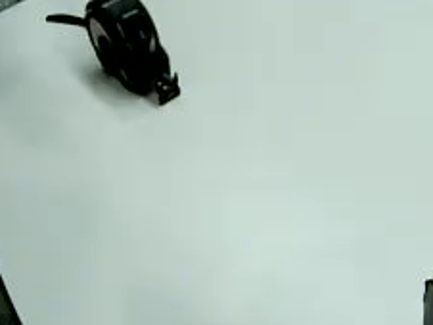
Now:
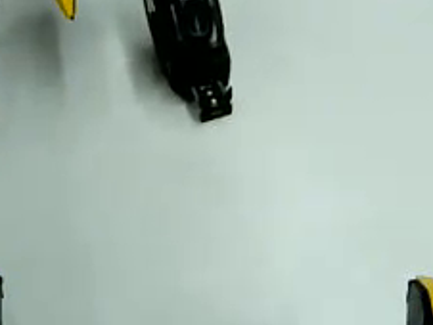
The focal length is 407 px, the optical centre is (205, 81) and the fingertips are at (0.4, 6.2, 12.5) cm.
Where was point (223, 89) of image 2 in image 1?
[169, 77]
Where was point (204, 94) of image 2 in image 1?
[156, 85]
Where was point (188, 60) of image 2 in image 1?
[137, 65]
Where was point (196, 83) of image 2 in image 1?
[148, 78]
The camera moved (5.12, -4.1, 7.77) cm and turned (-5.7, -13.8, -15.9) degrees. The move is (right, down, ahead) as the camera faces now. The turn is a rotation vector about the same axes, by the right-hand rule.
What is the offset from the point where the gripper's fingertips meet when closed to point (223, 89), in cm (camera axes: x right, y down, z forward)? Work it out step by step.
In image 1: (169, 77)
Lens distortion: small
Without the rotation = (169, 77) rotated by (5.7, 13.8, 15.9) degrees = (275, 40)
Parallax in x = 275 - 223 = 52 px
Pixels from centre = 275 - 205 = 70 px
Depth = (focal length × move right - pixels from centre × move ahead) / parallax = (407 × 5.12 - 70 × 7.77) / 52 = (2083.84 - 543.9) / 52 = 1539.94 / 52 = 29.6 cm
Right of the camera = (x - centre x) × depth / focal length = (223 - 205) × 29.6 / 407 = 1.3 cm
Down from the camera = (y - centre y) × depth / focal length = (89 - 81) × 29.6 / 407 = 0.6 cm
From the fingertips = (right, down, depth) - fingertips = (1.3, 0.6, 29.6) - (0.4, 6.2, 12.5) = (0.9, -5.6, 17.1) cm
Would closing now pinch that exact spot? no
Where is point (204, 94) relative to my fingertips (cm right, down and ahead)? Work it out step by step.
In image 1: (156, 85)
Lens distortion: small
Without the rotation = (156, 85) rotated by (5.7, 13.8, 15.9) degrees = (260, 45)
Parallax in x = 260 - 204 = 56 px
Pixels from centre = 260 - 205 = 55 px
Depth = (focal length × move right - pixels from centre × move ahead) / parallax = (407 × 5.12 - 55 × 7.77) / 56 = (2083.84 - 427.35) / 56 = 1656.49 / 56 = 29.6 cm
Right of the camera = (x - centre x) × depth / focal length = (204 - 205) × 29.6 / 407 = -0.1 cm
Down from the camera = (y - centre y) × depth / focal length = (94 - 81) × 29.6 / 407 = 0.9 cm
From the fingertips = (right, down, depth) - fingertips = (-0.1, 0.9, 29.6) - (0.4, 6.2, 12.5) = (-0.5, -5.3, 17.1) cm
Would closing now pinch that exact spot? no
